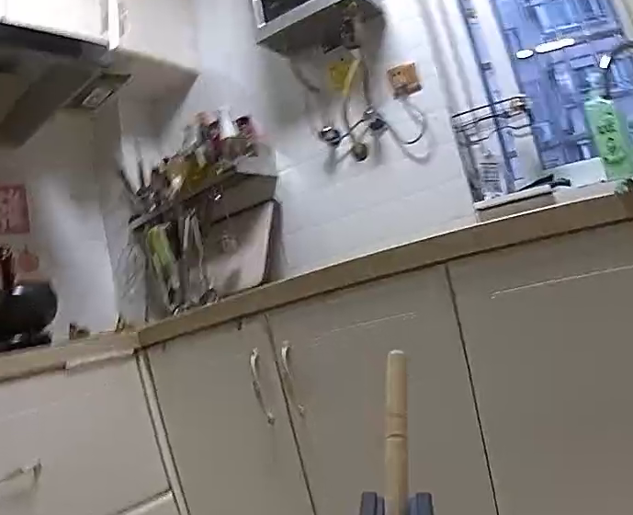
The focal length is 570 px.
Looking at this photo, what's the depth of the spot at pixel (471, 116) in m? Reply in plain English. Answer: About 1.46 metres from the camera.
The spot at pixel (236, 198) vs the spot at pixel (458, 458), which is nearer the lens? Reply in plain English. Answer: The spot at pixel (458, 458) is closest.
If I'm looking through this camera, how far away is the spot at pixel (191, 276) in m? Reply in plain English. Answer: The spot at pixel (191, 276) sits about 1.67 metres away.
